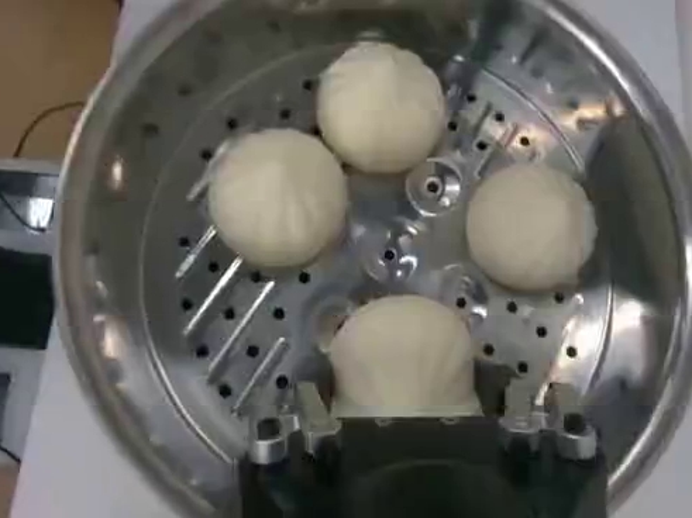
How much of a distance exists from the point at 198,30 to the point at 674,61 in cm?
51.0

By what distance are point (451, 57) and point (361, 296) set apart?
164 millimetres

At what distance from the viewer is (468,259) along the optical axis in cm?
26.7

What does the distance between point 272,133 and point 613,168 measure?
0.186m

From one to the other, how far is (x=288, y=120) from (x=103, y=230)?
12.1cm

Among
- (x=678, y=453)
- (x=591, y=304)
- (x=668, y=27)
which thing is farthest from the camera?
(x=668, y=27)

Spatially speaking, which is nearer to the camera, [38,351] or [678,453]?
[678,453]

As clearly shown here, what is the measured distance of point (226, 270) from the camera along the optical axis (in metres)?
0.264

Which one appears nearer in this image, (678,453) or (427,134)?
(427,134)

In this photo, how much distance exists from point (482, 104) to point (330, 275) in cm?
14.5

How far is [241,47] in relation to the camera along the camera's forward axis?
262 mm

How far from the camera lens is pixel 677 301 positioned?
0.205 metres

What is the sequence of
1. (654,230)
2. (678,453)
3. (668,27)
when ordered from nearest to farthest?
(654,230) < (678,453) < (668,27)

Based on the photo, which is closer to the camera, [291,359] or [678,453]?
[291,359]

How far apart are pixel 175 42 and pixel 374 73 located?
0.098 meters

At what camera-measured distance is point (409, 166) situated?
26.7cm

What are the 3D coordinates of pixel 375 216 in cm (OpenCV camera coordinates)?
(1.8, -2.5, 27.3)

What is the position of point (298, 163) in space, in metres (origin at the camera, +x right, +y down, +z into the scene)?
(-0.024, -0.048, 0.235)

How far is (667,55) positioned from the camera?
0.478m

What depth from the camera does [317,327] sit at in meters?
0.258

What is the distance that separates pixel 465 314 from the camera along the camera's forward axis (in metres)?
0.260

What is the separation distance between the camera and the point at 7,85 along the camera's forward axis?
1194 mm

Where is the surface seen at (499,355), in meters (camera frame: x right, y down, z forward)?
(0.088, 0.055, 0.255)
